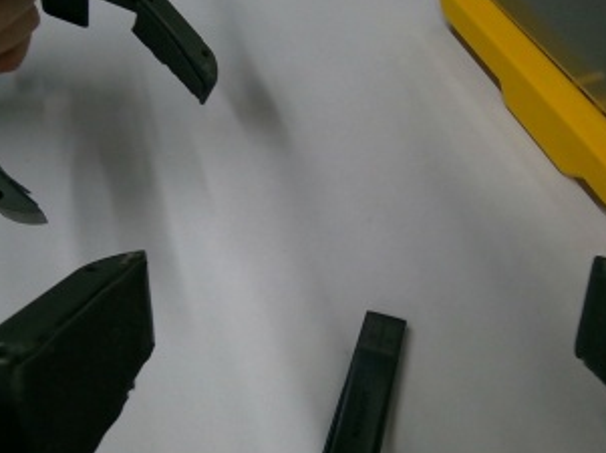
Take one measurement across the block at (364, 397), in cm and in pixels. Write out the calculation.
Actual span ≈ 1.6 cm
Endpoints: (344, 392), (389, 403)
Span in the image = √((389 − 344)² + (403 − 392)²) = 46 px
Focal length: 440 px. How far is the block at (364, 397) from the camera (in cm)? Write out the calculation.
Distance = focal length × actual span ÷ span in the image = 440 × 1.6 ÷ 46 = 15.3 cm
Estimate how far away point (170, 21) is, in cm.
17.0
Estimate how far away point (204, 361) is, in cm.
17.3
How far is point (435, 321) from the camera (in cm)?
17.3
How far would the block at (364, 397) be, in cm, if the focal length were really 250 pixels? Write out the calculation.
Distance = focal length × actual span ÷ span in the image = 250 × 1.6 ÷ 46 = 8.7 cm
